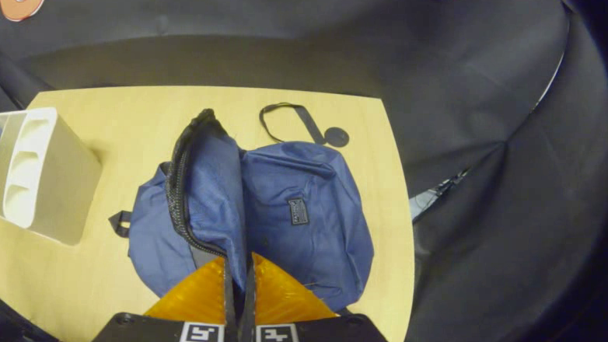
- what's the real distance the bookshelf at <45, 176> to the blue schoolbag at <300, 214>
(Unit: centimeters) No need to be exact.
= 42
- The spot at pixel <96, 179>: less than 30 centimetres from camera? Answer yes or no.
= no
- How far is the spot at pixel <169, 249> from the spot at pixel <212, 231>, in centimeters? No need to be exact.
= 28
- Does the blue schoolbag at <300, 214> sit beyond the 20 centimetres mark from the camera? Answer yes or no.
= yes
- Could you tell me how far apart the spot at pixel <61, 13> and the spot at pixel <122, 52> really are, in centimeters? No need to be exact.
= 23
- How far away does the bookshelf at <45, 176> sit from the point where this was shot, in centimeters? No need to be exact.
= 24
- the camera and the spot at pixel <122, 52> less than 90 centimetres apart? Answer yes or no.
= yes
